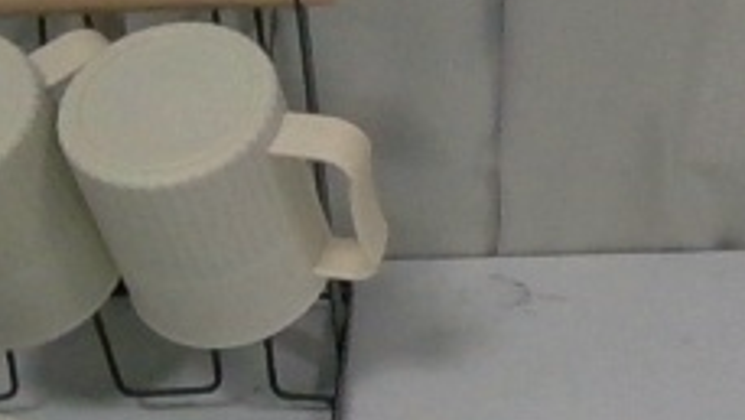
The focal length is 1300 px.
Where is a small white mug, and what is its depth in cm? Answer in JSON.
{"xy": [183, 141], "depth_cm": 42.6}
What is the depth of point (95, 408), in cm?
54.7
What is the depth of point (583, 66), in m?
0.58
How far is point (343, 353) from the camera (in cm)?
56.2
